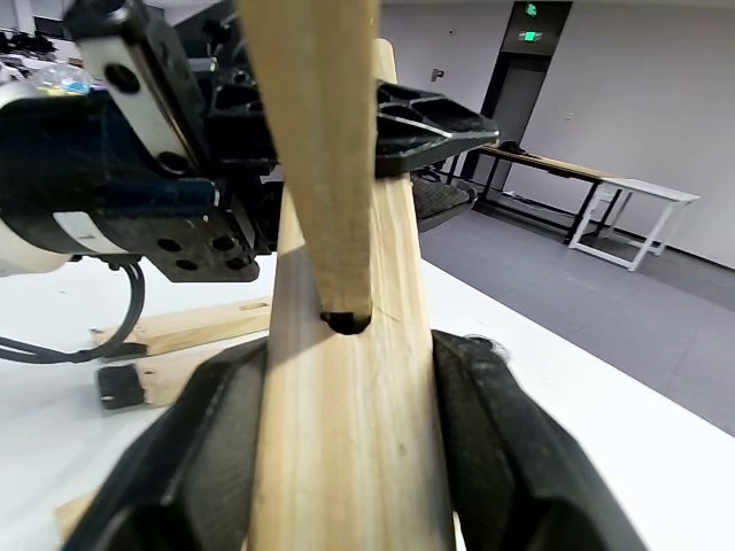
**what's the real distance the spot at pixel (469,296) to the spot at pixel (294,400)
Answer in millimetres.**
474 mm

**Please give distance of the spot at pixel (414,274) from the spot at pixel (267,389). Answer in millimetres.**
49 mm

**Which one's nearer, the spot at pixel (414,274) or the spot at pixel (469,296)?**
the spot at pixel (414,274)

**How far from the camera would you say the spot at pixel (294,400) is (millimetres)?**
79 mm

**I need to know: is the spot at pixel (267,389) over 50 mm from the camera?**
yes

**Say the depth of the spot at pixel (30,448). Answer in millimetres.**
226 mm

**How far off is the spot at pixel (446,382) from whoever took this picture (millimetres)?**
79 mm

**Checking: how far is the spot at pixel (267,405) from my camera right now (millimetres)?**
79 mm

